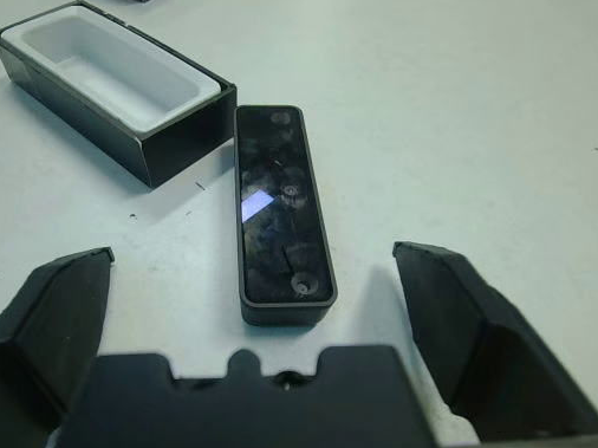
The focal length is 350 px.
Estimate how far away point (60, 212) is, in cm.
12.8
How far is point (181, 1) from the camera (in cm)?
21.8
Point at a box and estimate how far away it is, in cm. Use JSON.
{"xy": [161, 118], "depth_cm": 12.3}
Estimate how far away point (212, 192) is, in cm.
13.7
